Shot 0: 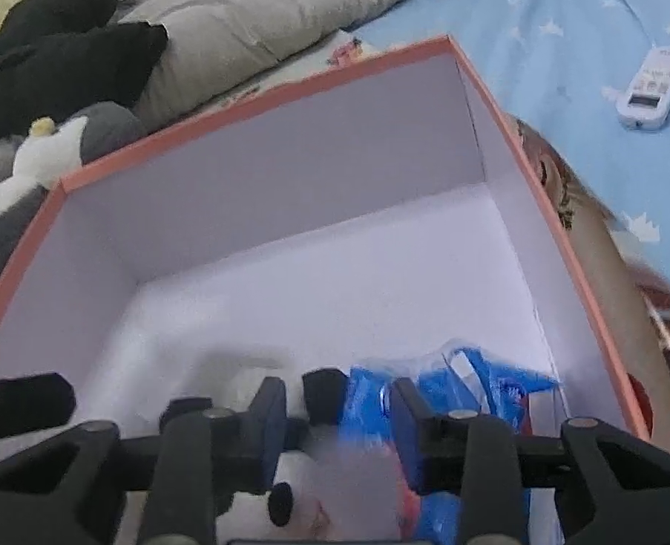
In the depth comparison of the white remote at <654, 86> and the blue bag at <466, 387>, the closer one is the blue bag.
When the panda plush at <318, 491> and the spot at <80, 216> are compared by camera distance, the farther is the spot at <80, 216>.
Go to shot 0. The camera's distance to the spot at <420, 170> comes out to 0.379 m.
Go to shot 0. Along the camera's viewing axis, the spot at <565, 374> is 0.228 m out.
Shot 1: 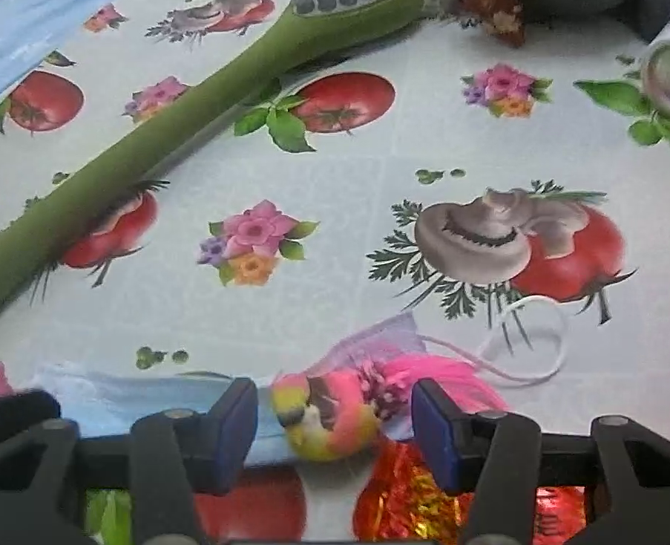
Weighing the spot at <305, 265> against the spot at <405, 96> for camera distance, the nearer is the spot at <305, 265>.
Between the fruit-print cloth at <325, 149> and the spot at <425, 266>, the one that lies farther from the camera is the fruit-print cloth at <325, 149>.
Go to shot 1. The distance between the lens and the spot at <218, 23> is 0.458 m.
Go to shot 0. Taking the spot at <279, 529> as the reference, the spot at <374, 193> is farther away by 0.188 m.
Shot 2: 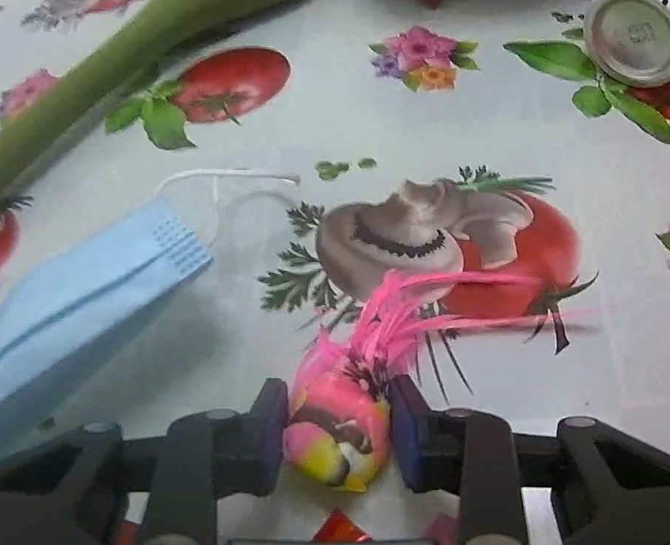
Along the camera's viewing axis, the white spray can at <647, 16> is 0.226 m out.
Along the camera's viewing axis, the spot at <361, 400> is 0.148 m out.
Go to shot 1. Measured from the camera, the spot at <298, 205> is 0.297 m away.
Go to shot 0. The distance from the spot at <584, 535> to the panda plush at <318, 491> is 0.177 m.
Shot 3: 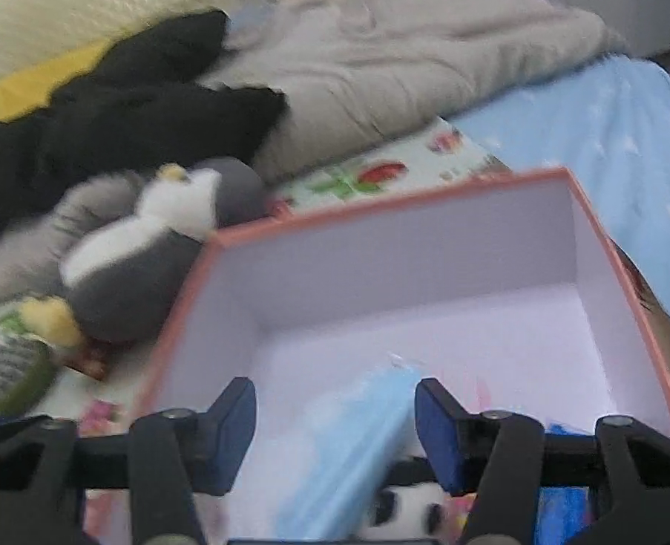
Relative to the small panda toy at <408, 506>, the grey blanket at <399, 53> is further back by 0.578 m.
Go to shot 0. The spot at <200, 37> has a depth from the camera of 0.642 m.
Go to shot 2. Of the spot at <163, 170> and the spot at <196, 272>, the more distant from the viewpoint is the spot at <163, 170>.
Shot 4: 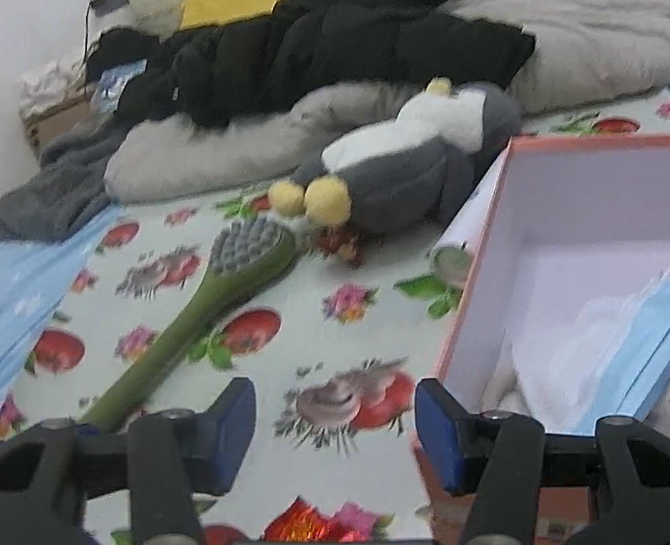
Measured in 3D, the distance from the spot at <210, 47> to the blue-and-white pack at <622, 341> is 0.796 m.
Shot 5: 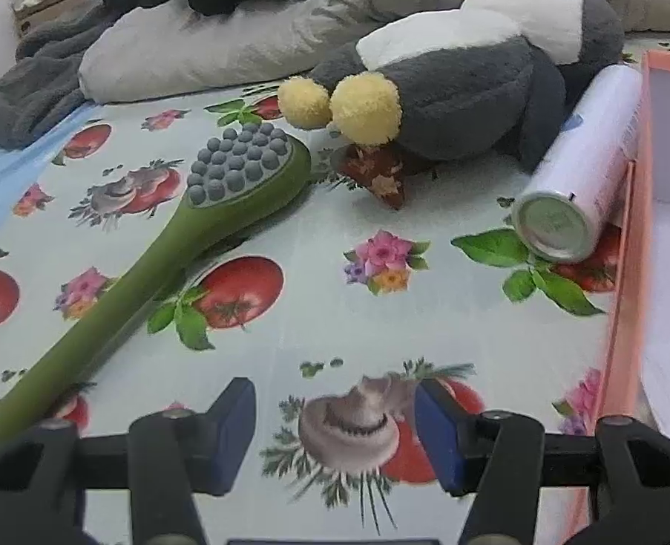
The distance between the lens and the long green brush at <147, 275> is 0.397 m.
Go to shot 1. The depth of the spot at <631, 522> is 0.062 m.
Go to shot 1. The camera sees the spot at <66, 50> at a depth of 0.432 m.
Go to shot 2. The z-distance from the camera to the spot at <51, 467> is 0.083 m.
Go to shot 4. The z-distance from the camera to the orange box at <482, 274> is 0.382 m.
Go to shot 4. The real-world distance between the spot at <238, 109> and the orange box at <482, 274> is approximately 0.634 m.
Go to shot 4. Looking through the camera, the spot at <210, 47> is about 0.868 m away.
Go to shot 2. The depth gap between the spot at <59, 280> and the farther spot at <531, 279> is 0.043 m.
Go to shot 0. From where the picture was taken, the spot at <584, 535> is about 0.061 m away.
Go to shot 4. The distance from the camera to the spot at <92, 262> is 0.753 m.
